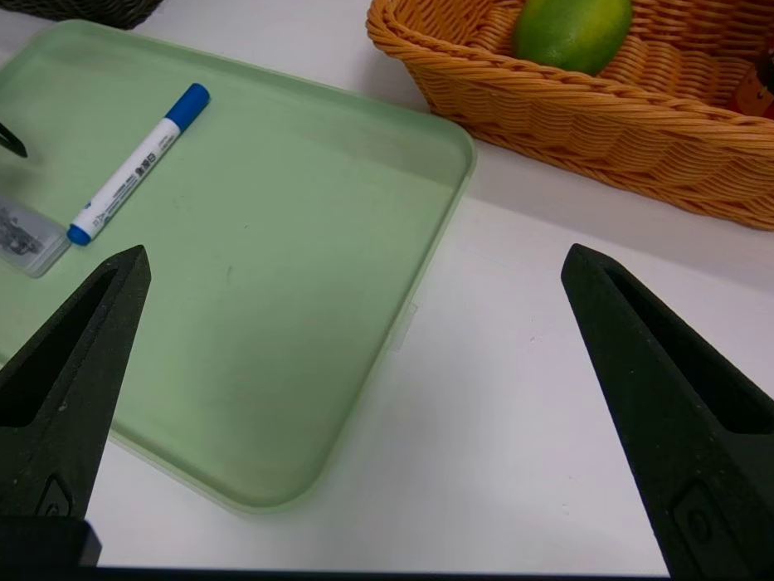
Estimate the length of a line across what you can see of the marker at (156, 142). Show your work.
Real size ≈ 14.4 cm
Edges: (72, 241), (204, 87)
Size in the image = √((204 - 72)² + (241 - 87)²) = 203 px
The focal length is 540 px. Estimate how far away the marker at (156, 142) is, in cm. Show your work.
Distance = focal length · real size / size in the image = 540 · 14.4 / 203 = 38.3 cm
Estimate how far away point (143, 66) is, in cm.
42.9
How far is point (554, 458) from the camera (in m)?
0.258
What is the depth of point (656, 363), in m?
0.084
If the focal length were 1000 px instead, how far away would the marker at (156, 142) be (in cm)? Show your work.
Distance = focal length · real size / size in the image = 1000 · 14.4 / 203 = 70.9 cm
